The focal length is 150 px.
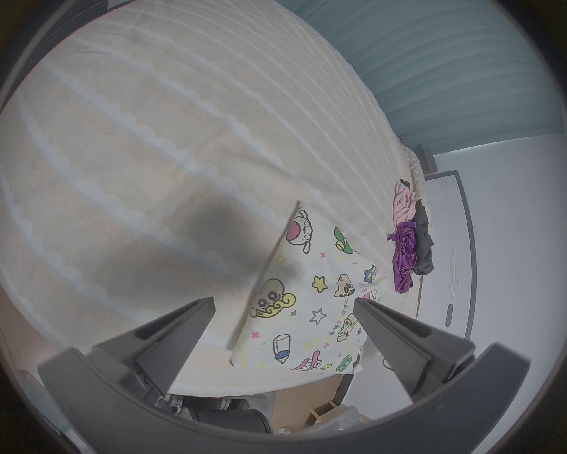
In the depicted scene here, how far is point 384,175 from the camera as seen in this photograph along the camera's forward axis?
19.49 inches

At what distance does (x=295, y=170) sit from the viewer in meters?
0.223

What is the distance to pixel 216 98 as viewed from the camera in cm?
15.5

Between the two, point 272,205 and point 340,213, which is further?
point 340,213

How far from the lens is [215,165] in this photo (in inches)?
6.00

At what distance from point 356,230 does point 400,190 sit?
48.4 centimetres

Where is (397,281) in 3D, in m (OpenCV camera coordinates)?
(0.423, 0.200, 0.469)

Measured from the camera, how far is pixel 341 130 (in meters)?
0.337

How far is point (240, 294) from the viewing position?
0.510 feet

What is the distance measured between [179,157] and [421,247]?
76.2cm

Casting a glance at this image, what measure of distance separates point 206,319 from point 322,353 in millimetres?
177

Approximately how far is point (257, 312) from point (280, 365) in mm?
74

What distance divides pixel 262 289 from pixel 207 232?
80 millimetres

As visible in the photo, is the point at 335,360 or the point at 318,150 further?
the point at 318,150

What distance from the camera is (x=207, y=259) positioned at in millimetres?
140

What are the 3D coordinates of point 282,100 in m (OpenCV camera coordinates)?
(0.000, -0.225, 0.225)

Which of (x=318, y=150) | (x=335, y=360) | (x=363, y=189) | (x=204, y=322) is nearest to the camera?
(x=204, y=322)

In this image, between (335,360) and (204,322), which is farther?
(335,360)

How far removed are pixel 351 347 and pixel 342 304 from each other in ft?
0.376

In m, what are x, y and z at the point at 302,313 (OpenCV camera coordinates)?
(0.021, 0.096, 0.156)

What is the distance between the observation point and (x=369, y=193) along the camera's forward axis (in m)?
0.382

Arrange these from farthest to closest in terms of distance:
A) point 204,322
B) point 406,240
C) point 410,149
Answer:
point 410,149
point 406,240
point 204,322

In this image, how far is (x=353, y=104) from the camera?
0.435 meters
